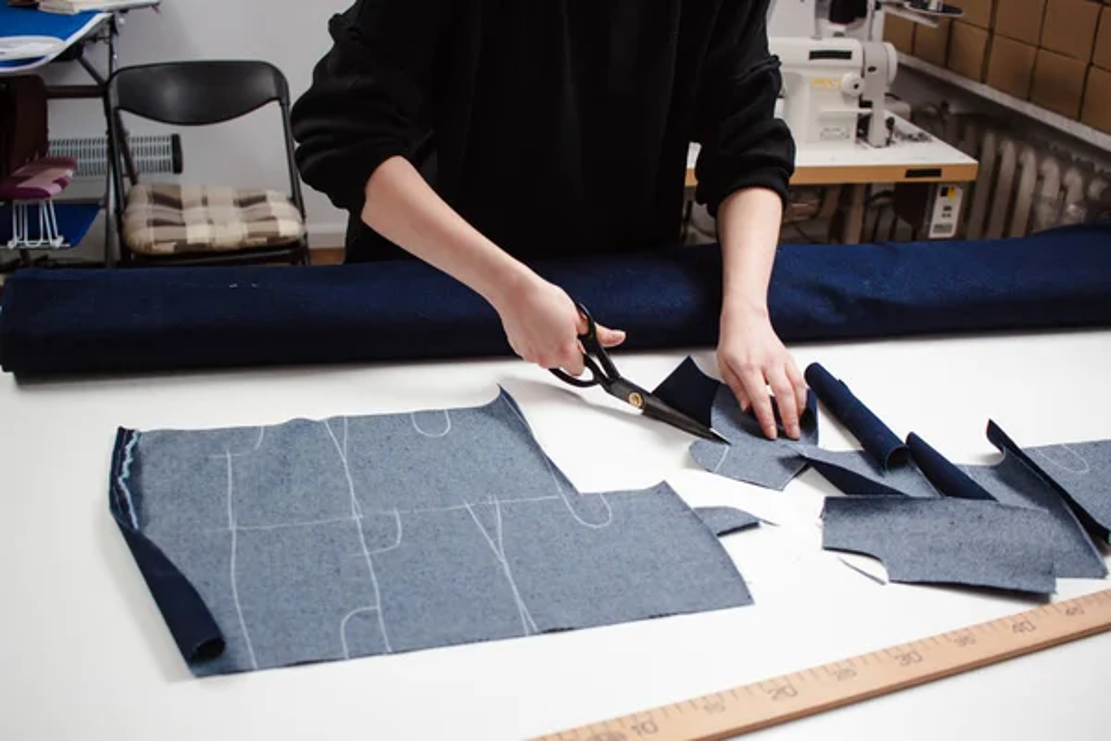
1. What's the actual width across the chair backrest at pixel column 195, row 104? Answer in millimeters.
407 millimeters
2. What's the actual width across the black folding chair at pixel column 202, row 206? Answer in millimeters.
446 millimeters
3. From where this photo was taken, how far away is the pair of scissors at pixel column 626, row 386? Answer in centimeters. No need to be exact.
198 centimeters
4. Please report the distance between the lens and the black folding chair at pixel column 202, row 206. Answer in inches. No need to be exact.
140 inches
